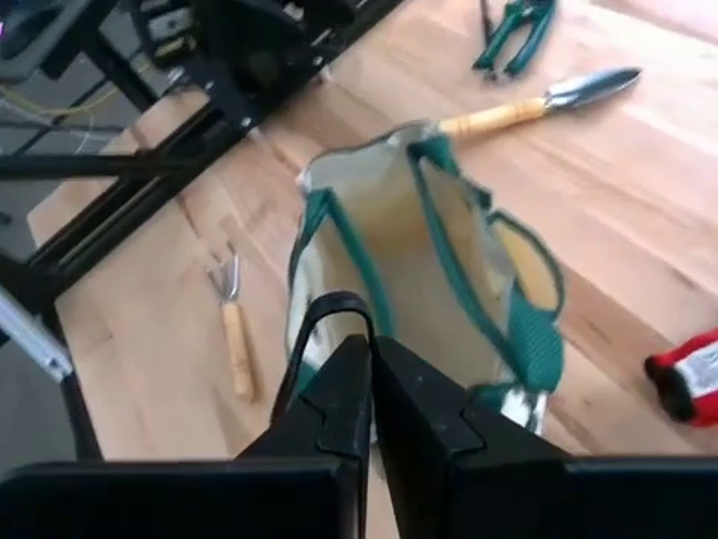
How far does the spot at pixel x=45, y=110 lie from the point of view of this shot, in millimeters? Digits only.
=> 2567
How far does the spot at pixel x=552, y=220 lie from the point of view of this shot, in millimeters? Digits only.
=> 390
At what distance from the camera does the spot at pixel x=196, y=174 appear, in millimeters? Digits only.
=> 561
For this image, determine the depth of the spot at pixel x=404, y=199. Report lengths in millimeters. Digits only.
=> 278
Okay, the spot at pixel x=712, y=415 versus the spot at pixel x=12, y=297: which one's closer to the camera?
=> spot at pixel x=712, y=415
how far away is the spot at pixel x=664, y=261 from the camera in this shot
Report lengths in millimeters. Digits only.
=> 347
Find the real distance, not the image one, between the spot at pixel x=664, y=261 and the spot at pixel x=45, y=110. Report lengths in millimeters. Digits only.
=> 3077
